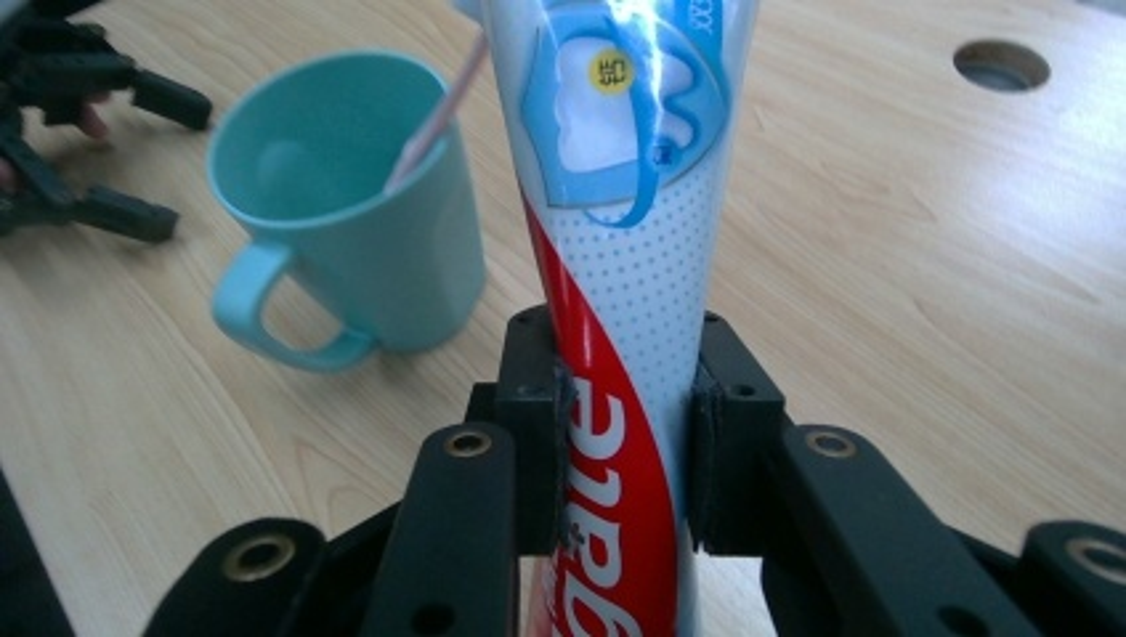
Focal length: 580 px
If the camera image were flipped horizontally, on which side of the toothpaste tube would the teal cup appear, right or left?
=> right
If the teal cup were put where the toothpaste tube is and the toothpaste tube where the teal cup is, would the toothpaste tube be moving away from the camera?
=> yes
Suppose the image is mirrored across its vertical midline. Is the teal cup then left or right of centre?
=> right
Would it be incorrect to say the toothpaste tube sits farther from the lens than the teal cup?
=> yes
